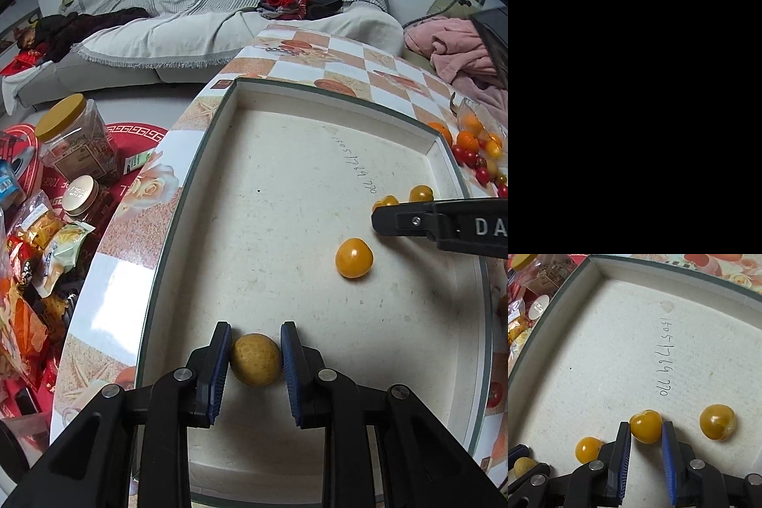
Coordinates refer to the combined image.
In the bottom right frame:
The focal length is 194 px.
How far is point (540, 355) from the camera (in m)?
0.17
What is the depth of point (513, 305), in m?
0.43
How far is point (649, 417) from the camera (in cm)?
11.8
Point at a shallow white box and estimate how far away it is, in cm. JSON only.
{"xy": [617, 341], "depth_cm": 16.0}
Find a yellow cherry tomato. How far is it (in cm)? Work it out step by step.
Position in the image: (646, 425)
Opposite edges: (643, 410), (650, 444)
Span in pixels = sqrt((650 - 643)^2 + (444 - 410)^2) = 35 px
Physical span ≈ 2.3 cm
Distance = focal length * physical span / span in pixels = 194 * 2.3 / 35 = 12.7 cm
